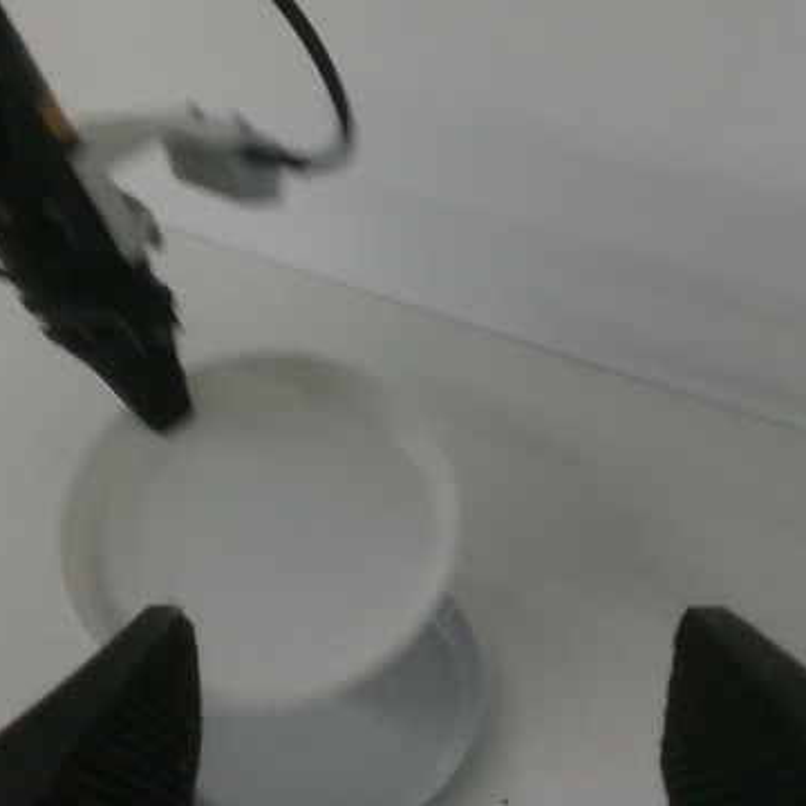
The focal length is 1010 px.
The side of the gripper that the white bowl at column 272, row 516 is on is the left.
The forward offset of the white bowl at column 272, row 516 from the gripper's fingertips along the tool axis is 31.9 centimetres.
